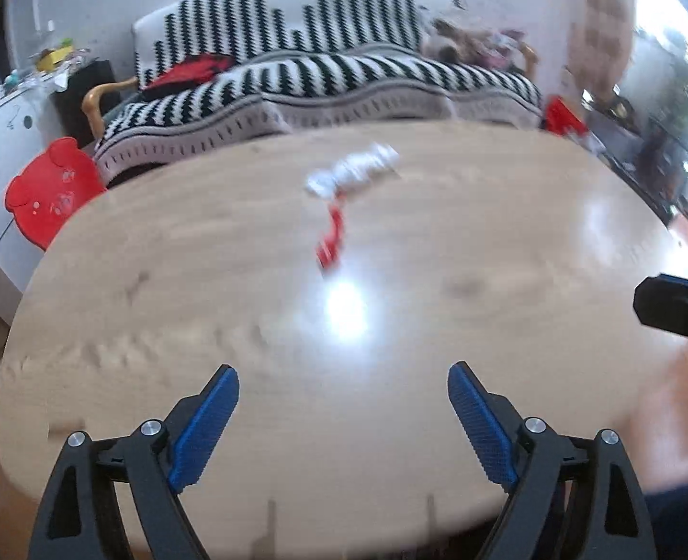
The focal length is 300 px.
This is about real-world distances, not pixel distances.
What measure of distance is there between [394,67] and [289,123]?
1.252 feet

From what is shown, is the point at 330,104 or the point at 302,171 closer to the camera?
the point at 302,171

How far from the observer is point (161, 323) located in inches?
8.78

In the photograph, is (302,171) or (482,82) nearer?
(302,171)

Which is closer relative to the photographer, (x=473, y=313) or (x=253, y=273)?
(x=473, y=313)

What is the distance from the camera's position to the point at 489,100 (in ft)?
2.610

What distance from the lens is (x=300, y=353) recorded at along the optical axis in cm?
20.5

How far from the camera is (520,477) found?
5.0 centimetres

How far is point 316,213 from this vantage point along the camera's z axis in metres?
0.306

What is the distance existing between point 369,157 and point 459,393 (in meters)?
0.302

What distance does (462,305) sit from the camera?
22.6 centimetres

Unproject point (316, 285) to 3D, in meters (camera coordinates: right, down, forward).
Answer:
(-0.023, 0.004, 0.245)

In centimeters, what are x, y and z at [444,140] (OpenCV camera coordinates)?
(16.6, -23.0, 42.6)

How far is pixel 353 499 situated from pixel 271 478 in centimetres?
5.2

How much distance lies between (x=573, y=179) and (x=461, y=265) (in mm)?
354

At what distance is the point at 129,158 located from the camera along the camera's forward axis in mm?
681

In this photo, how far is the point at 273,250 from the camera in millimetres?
272

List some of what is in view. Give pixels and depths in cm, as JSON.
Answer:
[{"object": "red wrapper", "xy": [332, 240], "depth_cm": 27.5}, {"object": "crumpled white paper", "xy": [353, 170], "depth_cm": 31.7}]
